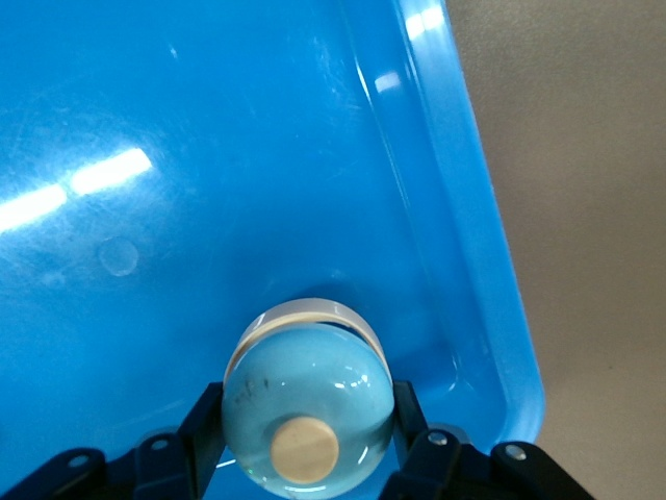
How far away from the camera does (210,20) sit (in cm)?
13.8

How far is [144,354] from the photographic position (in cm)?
17.2

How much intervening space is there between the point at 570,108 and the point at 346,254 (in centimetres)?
10.1

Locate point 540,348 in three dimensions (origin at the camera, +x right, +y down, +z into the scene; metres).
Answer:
(0.090, 0.043, 0.176)

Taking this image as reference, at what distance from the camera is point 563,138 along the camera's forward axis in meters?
0.153

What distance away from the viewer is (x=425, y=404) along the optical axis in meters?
0.174

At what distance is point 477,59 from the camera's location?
144 millimetres

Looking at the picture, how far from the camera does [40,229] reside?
0.513ft

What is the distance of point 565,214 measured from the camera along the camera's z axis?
16.0cm

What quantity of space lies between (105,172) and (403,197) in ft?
0.371

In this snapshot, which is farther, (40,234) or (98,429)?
(98,429)

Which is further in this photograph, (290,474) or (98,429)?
(98,429)

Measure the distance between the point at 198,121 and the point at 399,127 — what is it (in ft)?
0.239

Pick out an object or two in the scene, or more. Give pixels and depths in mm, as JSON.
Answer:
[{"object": "light-blue bell", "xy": [308, 392], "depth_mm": 119}]

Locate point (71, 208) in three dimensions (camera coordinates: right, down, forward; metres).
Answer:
(-0.102, -0.017, 0.155)

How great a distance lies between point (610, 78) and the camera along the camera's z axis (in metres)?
0.147

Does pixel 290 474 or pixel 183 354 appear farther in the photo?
pixel 183 354

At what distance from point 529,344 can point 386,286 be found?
0.056m
